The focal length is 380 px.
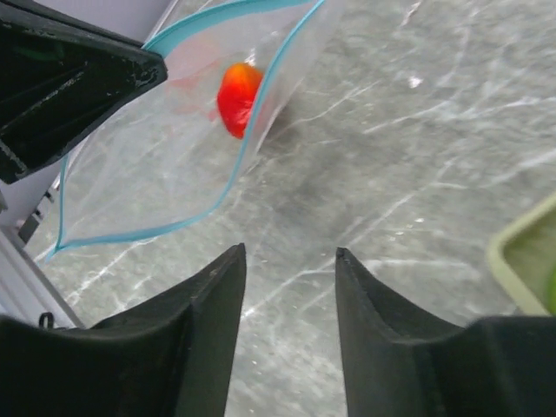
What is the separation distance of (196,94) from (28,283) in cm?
33.5

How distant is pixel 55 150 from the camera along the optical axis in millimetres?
169

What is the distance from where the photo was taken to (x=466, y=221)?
0.317 m

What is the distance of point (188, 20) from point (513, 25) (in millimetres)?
309

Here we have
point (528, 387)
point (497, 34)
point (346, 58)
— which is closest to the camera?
point (528, 387)

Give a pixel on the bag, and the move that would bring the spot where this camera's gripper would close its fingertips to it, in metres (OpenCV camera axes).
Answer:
(154, 166), offset (-0.153, -0.069, 0.317)

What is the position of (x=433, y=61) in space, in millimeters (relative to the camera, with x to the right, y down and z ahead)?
(151, -142, 353)

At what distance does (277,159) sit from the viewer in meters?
0.401

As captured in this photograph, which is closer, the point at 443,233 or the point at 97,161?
the point at 443,233

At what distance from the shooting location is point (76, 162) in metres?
0.523

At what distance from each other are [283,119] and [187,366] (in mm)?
357

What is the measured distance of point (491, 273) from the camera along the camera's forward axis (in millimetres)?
302

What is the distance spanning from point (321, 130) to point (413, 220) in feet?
0.427

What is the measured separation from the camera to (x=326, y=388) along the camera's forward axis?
339mm

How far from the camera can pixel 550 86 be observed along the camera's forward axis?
1.012 ft

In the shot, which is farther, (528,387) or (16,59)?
(16,59)

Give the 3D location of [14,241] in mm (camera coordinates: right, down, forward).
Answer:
(-364, 45, 543)

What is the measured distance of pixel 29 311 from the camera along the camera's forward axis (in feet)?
1.649
